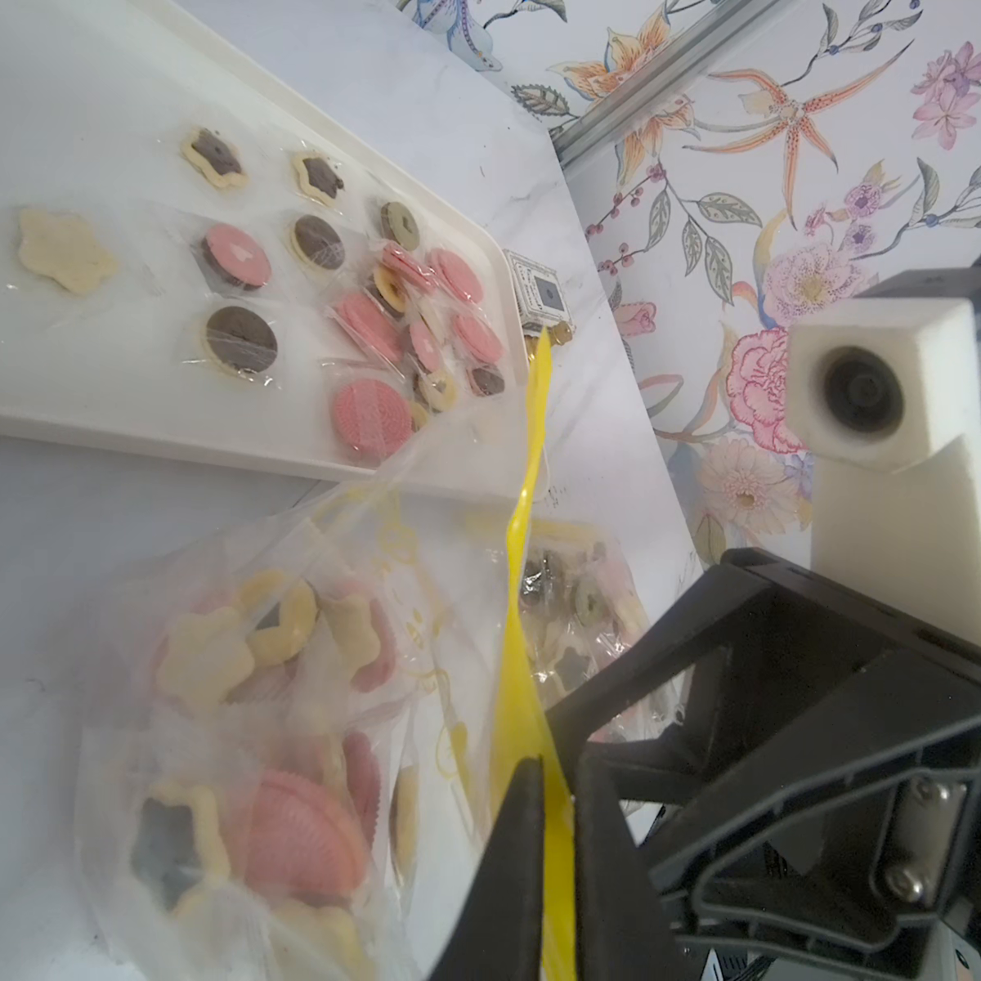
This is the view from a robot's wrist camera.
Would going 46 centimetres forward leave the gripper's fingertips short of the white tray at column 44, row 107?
Nope.
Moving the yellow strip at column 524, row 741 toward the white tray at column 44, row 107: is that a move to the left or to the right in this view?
Left.
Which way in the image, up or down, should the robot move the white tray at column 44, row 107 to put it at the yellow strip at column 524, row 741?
Down.
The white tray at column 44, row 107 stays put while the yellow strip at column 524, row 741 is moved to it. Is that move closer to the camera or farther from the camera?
Farther.
